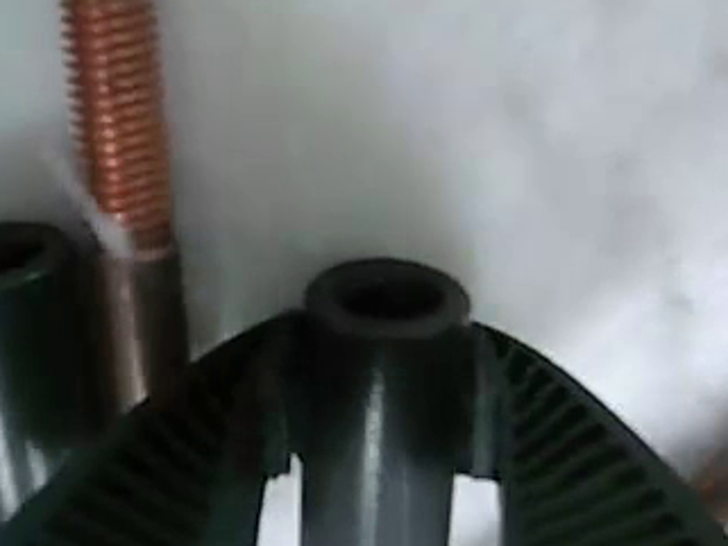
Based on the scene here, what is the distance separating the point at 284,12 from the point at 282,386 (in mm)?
42

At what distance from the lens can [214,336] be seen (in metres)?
0.127

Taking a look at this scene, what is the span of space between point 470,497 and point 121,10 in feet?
0.263

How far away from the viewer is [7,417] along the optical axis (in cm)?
12.0

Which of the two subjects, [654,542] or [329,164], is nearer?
[654,542]

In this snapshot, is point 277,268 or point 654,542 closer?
point 654,542

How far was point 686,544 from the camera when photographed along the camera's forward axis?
9.3 centimetres

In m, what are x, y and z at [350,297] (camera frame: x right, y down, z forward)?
(-0.002, 0.003, 0.121)

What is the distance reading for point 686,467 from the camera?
14.1 centimetres

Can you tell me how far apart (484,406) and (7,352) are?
0.053 m

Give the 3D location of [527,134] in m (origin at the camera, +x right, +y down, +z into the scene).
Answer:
(0.019, -0.016, 0.118)

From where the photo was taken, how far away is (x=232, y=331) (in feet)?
0.416

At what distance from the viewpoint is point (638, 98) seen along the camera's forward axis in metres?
0.117

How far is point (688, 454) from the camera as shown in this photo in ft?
0.460

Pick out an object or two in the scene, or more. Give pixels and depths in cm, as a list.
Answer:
- black sleeve (384,479): 11.5 cm
- copper bolt (119,116): 11.2 cm

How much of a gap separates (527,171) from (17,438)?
6.6cm

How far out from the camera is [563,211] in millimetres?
122
